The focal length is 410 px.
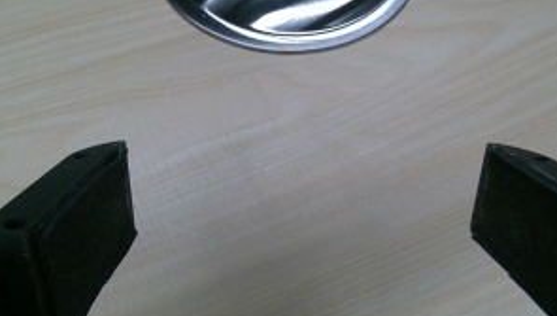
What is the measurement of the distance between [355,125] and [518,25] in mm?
108

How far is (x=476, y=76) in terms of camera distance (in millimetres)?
201

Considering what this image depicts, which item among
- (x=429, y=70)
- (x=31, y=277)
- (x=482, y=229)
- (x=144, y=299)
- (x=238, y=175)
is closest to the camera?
(x=31, y=277)

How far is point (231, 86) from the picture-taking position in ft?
0.64

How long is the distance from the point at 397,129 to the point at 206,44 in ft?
0.33

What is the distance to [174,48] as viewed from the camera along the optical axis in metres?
0.20

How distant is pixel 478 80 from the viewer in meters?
0.20

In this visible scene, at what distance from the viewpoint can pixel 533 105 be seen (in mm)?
196

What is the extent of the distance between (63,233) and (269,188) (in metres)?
0.11

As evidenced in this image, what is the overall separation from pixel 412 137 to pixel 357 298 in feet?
0.25

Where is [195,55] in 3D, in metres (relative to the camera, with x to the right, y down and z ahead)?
(-0.041, -0.050, 0.201)

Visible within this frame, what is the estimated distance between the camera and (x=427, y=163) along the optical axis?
0.599 ft

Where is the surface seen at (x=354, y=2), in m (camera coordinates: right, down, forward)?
(0.039, -0.080, 0.212)

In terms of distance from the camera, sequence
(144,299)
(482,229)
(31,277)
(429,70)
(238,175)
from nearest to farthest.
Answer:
(31,277) → (482,229) → (144,299) → (238,175) → (429,70)

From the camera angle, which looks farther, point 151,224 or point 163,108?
point 163,108

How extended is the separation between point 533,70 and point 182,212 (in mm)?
182

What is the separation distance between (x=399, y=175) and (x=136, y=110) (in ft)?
0.40

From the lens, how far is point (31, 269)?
6.3 centimetres

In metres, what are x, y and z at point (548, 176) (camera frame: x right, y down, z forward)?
(0.053, 0.004, 0.080)

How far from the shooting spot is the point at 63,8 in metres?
0.21

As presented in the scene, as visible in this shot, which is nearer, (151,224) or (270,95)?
(151,224)

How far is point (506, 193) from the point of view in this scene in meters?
0.09

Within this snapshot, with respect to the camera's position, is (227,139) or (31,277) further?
(227,139)
